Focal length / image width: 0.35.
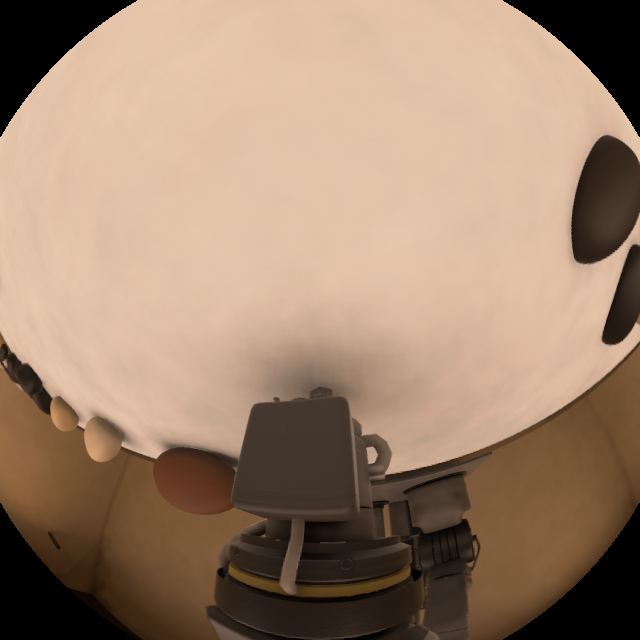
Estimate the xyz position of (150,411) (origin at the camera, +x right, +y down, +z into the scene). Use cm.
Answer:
(-15.0, 8.1, 14.4)

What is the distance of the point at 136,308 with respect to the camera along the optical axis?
86 mm

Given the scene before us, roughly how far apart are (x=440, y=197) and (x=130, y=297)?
0.461ft

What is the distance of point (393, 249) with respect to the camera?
0.233ft

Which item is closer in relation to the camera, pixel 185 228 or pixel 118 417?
pixel 185 228

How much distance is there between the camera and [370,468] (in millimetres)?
72

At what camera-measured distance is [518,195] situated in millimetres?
53

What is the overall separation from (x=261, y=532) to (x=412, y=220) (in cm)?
12.4

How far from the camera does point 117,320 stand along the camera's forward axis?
9.0 cm

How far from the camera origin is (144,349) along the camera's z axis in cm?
10.1

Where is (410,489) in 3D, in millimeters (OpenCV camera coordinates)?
(207, 387, 374)

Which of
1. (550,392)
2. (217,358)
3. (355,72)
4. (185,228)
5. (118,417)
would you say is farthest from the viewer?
(118,417)

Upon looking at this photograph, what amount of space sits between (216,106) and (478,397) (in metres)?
0.21

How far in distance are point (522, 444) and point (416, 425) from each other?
8.915 feet

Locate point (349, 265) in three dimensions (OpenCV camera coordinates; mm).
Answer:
(10, -19, 75)

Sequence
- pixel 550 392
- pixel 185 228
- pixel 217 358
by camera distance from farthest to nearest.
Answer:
pixel 550 392, pixel 217 358, pixel 185 228

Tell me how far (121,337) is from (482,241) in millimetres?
191

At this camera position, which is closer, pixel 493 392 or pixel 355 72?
pixel 355 72

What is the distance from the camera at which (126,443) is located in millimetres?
236

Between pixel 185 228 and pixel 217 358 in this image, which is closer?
pixel 185 228

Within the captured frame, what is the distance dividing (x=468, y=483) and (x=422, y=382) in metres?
2.34

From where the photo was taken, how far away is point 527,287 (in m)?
0.07

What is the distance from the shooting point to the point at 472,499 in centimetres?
118.9
